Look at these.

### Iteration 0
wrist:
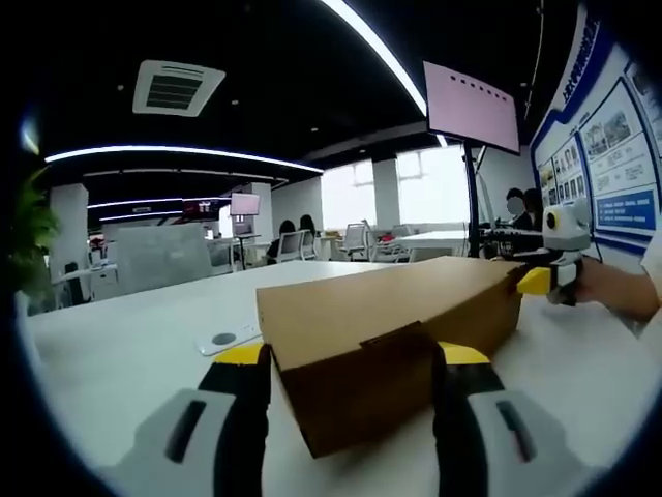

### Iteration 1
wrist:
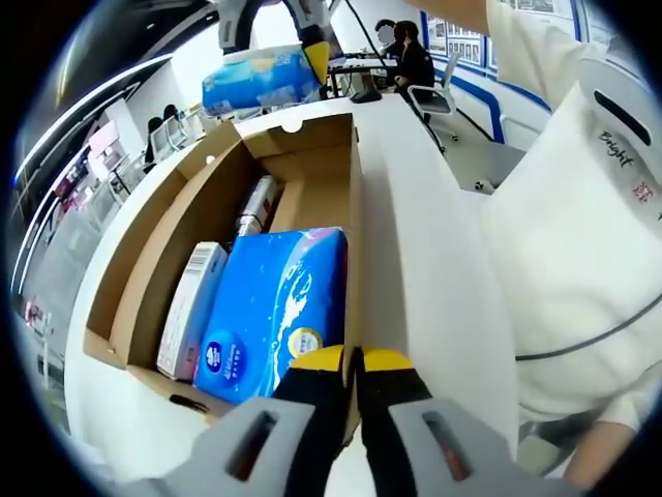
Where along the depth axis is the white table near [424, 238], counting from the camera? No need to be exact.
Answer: 0.2 meters
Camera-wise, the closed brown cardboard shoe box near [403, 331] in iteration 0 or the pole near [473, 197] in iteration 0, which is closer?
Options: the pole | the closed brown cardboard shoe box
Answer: the closed brown cardboard shoe box
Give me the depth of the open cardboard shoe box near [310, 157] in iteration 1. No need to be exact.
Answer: 0.3 meters
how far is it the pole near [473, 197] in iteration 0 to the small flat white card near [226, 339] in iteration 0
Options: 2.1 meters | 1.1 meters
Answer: 1.1 meters
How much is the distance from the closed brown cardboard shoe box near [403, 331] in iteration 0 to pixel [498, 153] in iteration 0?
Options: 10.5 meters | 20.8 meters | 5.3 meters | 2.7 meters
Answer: 5.3 meters
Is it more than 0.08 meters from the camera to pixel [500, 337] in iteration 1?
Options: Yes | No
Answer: Yes
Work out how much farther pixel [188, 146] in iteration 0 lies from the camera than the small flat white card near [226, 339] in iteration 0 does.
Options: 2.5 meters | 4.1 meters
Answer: 2.5 meters
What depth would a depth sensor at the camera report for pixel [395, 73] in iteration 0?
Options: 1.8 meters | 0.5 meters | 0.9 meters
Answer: 1.8 meters
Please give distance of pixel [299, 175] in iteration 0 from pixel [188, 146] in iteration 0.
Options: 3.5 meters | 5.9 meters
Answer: 3.5 meters
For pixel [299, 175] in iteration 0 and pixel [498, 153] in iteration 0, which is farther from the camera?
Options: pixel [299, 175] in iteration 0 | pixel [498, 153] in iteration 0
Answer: pixel [299, 175] in iteration 0
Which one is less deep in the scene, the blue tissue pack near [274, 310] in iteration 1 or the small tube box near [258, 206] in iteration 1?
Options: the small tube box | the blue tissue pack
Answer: the blue tissue pack
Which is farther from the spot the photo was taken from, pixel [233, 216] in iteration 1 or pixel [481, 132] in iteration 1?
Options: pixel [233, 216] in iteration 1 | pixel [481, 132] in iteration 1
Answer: pixel [481, 132] in iteration 1
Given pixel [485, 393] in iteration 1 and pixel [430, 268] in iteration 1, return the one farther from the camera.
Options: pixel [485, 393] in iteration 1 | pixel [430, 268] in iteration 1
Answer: pixel [430, 268] in iteration 1
